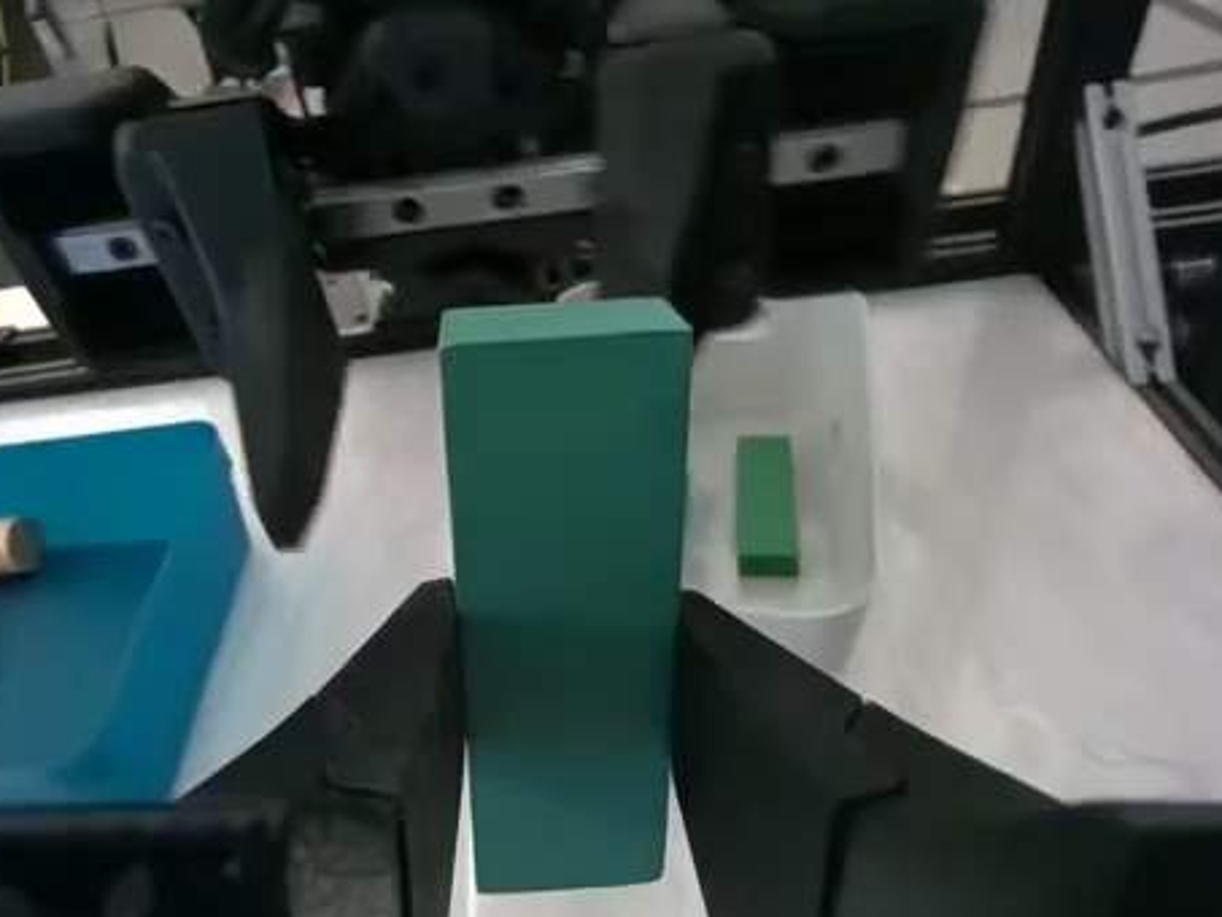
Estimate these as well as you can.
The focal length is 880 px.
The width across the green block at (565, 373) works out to 25 mm.
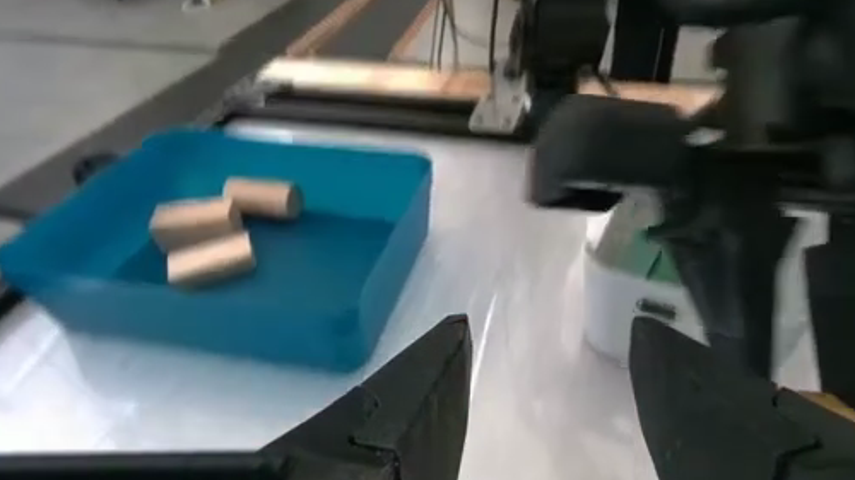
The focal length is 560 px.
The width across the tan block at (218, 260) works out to 35 mm.
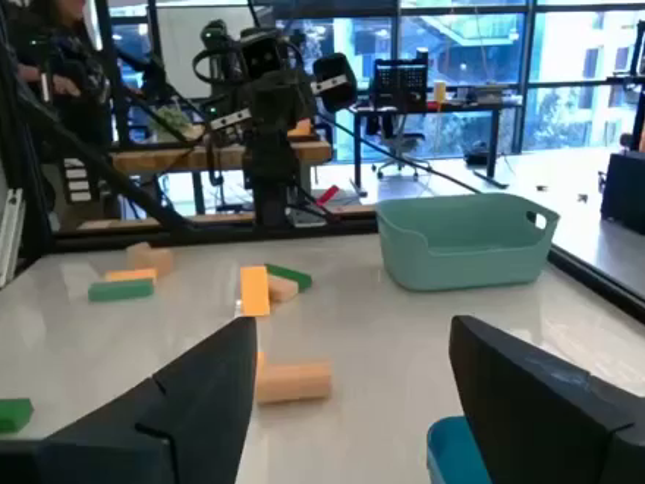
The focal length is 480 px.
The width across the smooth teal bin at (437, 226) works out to 191 mm.
